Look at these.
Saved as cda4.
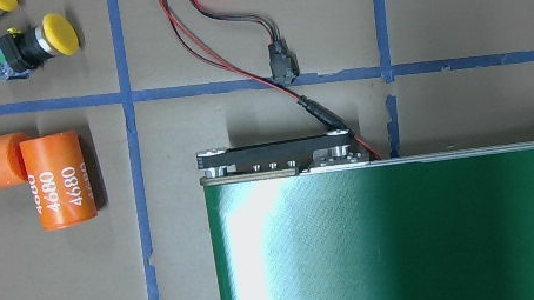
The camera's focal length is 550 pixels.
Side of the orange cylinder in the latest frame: left.
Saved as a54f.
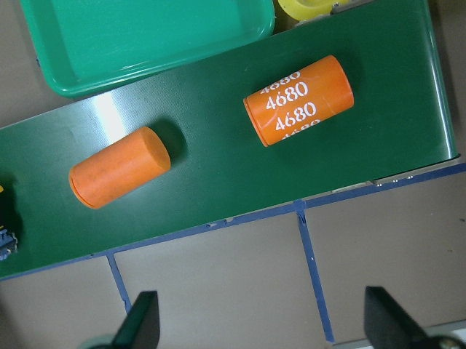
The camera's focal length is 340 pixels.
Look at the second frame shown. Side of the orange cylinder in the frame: right.
